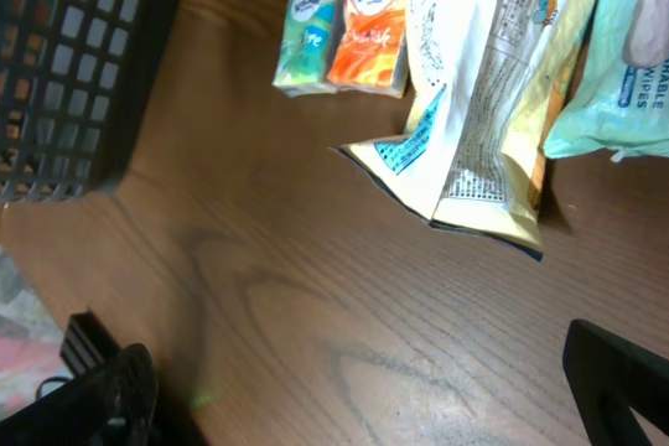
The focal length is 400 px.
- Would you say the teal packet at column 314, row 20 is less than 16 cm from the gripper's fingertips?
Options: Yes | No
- No
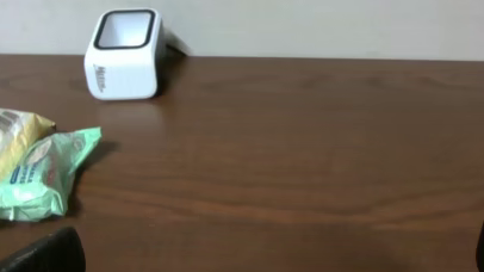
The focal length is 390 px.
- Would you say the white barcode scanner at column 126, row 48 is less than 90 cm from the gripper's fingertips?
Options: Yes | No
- Yes
